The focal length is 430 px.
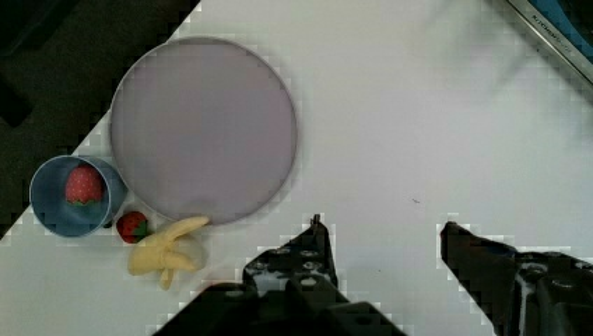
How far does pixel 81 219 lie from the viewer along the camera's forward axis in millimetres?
526

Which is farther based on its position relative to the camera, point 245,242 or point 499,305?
point 245,242

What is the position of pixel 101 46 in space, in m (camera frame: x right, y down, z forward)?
(-0.601, -0.347, 1.291)

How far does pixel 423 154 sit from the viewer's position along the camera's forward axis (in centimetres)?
55.9

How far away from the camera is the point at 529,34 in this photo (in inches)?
22.39

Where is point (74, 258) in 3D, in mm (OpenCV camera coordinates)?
(-285, 118, 540)

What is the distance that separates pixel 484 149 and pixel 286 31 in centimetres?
29.7

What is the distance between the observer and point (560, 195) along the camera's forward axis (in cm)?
56.4

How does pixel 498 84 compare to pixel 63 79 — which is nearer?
pixel 498 84

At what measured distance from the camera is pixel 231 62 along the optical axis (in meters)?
0.539

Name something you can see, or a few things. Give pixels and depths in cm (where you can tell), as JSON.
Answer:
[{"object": "bare white table", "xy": [420, 105], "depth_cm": 55.9}, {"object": "banana", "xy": [168, 248], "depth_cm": 51.2}, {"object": "loose strawberry", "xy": [132, 226], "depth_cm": 53.0}, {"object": "oven", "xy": [553, 27]}, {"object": "blue bowl", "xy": [51, 199], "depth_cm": 51.8}, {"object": "lilac plate", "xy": [203, 129], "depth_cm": 54.0}]

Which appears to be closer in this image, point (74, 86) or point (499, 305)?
point (499, 305)

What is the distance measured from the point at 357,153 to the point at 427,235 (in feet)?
0.456

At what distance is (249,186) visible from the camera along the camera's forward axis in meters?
0.541

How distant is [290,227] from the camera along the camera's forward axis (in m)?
0.547

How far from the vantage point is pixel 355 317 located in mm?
86

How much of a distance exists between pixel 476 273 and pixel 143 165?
0.468 metres

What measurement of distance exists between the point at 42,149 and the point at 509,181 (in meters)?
1.277
